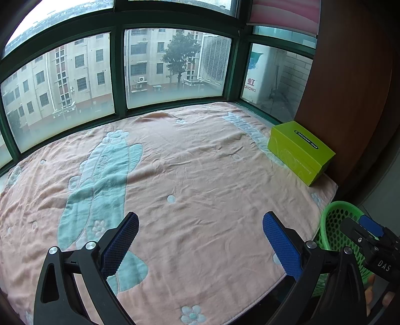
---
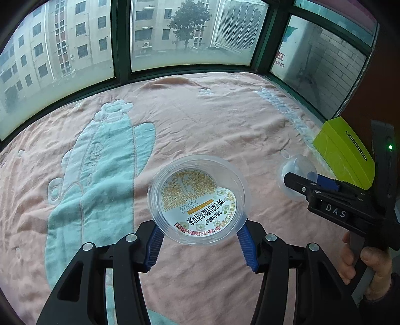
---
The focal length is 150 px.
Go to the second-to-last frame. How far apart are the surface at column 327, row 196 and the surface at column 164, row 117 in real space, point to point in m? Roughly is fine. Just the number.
0.68

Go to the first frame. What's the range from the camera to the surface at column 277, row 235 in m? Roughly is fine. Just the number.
0.09

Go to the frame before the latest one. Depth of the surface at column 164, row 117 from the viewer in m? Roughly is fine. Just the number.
0.61

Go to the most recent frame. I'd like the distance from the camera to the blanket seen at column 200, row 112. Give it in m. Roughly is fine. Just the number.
0.34

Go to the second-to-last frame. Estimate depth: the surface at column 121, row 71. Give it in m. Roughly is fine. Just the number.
0.46

